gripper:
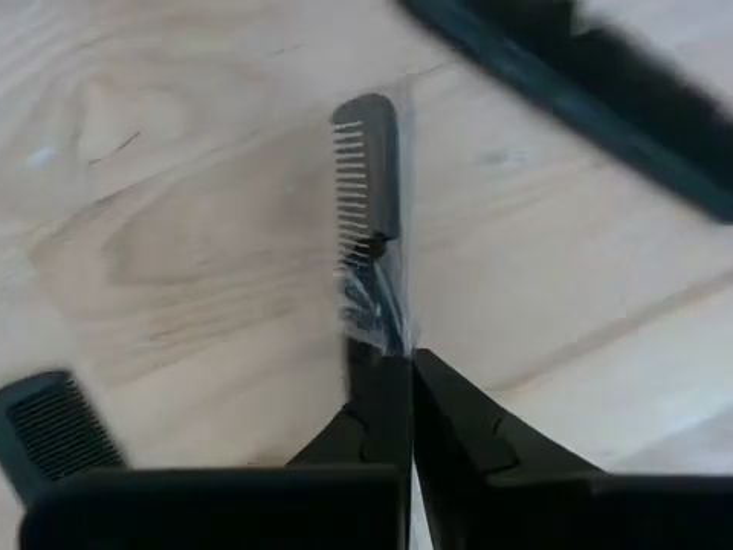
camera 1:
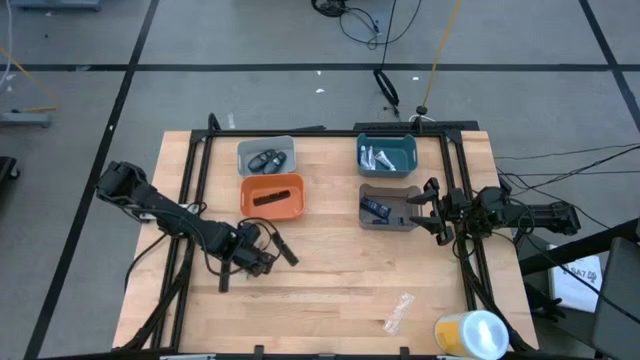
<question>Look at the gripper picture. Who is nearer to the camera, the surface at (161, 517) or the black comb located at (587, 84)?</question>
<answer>the surface at (161, 517)</answer>
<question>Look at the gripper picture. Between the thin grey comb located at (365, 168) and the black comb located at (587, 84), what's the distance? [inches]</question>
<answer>2.8 inches</answer>
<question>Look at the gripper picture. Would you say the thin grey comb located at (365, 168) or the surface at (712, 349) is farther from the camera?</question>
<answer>the surface at (712, 349)</answer>
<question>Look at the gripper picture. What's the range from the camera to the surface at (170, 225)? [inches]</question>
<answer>5.3 inches</answer>
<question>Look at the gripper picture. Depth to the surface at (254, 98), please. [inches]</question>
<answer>5.2 inches</answer>
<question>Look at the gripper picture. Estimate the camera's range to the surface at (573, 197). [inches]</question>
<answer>6.0 inches</answer>
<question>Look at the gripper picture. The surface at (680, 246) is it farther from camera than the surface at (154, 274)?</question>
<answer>yes</answer>
